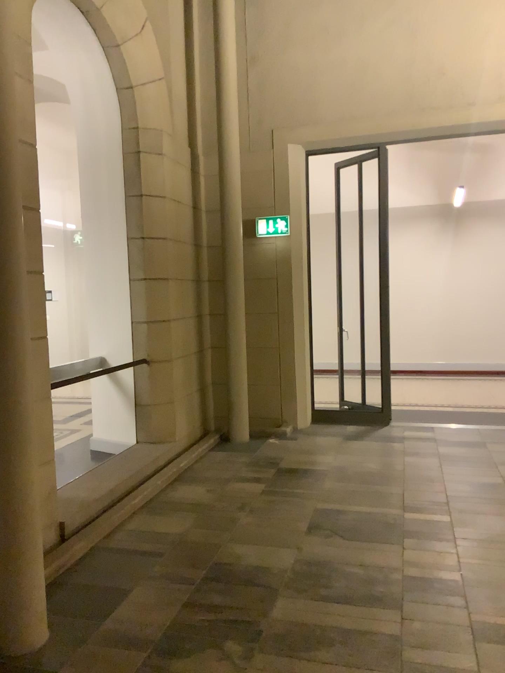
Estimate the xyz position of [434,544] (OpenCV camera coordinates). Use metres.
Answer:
(1.08, 1.27, 3.30)

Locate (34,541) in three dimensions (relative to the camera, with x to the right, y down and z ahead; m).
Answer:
(-0.95, 0.93, 2.44)

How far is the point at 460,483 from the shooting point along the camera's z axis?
4238mm

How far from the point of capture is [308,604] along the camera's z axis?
2709 millimetres

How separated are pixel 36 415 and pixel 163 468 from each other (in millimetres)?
2444

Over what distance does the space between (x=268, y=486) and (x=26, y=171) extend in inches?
117

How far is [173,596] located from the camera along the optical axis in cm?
282

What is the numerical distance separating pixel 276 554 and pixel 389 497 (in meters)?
1.18

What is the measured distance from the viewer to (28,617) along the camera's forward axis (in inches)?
95.7

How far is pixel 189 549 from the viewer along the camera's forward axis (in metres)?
3.35

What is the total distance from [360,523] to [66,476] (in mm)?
2395

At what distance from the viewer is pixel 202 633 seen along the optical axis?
2506 millimetres

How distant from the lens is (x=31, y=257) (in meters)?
2.43

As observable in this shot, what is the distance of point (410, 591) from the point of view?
2.80 m

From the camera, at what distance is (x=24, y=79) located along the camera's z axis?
2.39 m

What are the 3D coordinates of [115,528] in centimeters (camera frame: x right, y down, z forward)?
(-88, 130, 363)

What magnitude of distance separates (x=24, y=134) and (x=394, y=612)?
108 inches
